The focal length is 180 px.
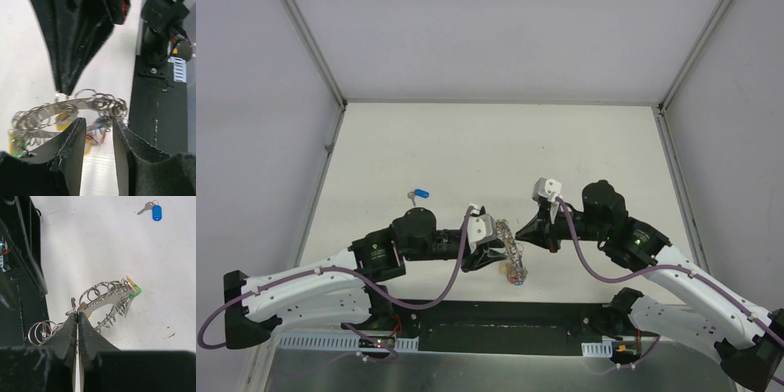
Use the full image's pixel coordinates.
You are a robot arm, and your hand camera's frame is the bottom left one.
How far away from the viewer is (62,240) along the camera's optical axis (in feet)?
1.492

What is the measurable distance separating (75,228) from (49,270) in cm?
13.8

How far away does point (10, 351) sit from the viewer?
0.104 feet

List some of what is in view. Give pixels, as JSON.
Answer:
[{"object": "keyring", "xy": [109, 292]}]

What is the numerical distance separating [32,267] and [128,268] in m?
0.303

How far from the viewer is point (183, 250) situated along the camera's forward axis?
416 millimetres

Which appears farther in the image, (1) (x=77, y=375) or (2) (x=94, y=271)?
(2) (x=94, y=271)

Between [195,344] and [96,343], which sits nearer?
[96,343]

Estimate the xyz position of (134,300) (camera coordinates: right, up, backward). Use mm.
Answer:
(75, -14, -380)

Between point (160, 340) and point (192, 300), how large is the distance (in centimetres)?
10.5

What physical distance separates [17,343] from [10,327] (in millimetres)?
40

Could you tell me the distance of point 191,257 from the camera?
1.337 feet

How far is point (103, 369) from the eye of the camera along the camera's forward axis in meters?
0.032

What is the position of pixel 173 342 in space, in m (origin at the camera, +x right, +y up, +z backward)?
(0.140, -0.091, -0.346)

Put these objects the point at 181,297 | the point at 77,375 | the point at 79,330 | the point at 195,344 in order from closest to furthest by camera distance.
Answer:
the point at 77,375 < the point at 79,330 < the point at 195,344 < the point at 181,297

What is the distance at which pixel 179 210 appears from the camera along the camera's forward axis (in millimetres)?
458

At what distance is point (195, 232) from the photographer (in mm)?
431

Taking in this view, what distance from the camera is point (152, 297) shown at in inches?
14.99
